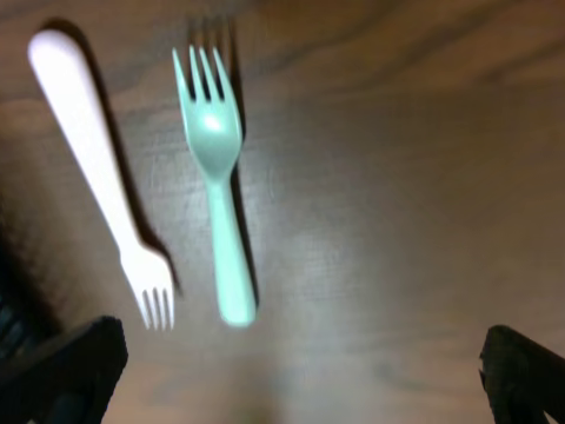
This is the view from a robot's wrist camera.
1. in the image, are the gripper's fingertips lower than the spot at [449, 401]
No.
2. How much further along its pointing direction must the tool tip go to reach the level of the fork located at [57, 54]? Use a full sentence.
Along the tool axis, the fork located at [57, 54] sits beyond the tool tip by 9 centimeters.
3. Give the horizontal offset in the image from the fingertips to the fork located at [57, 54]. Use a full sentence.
Centering the tool tip on the fork located at [57, 54] calls for a sideways translation of 10 centimeters left.
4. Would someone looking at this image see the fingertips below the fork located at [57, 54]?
Yes.
